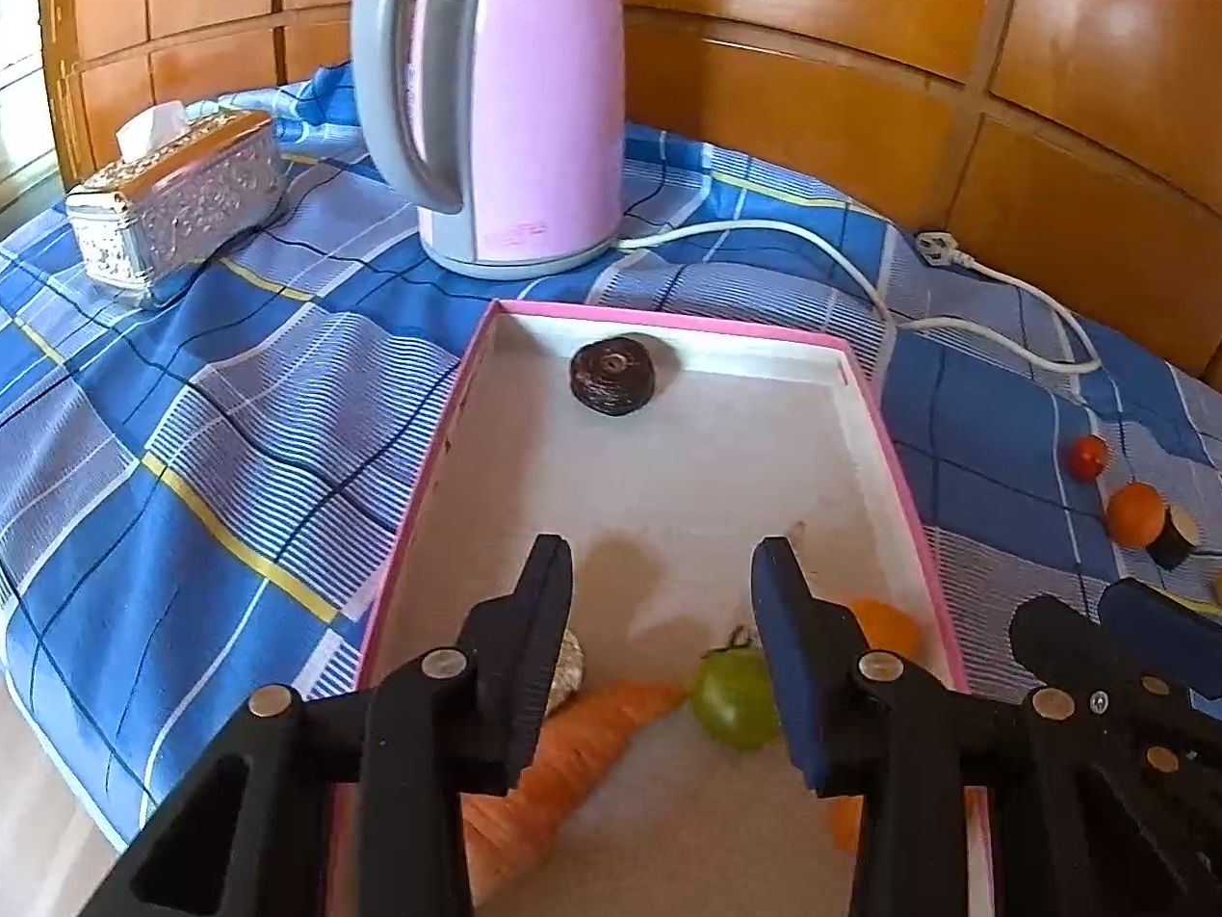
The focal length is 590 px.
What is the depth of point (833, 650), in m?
0.08
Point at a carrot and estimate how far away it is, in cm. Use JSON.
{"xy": [510, 830], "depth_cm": 11.6}
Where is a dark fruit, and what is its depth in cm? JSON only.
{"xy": [612, 379], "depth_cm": 26.5}
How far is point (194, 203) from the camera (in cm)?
31.2
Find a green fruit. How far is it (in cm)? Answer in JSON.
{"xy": [730, 692], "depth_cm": 15.5}
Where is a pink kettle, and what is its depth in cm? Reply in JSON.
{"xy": [489, 74], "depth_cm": 27.2}
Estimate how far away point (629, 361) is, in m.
0.27
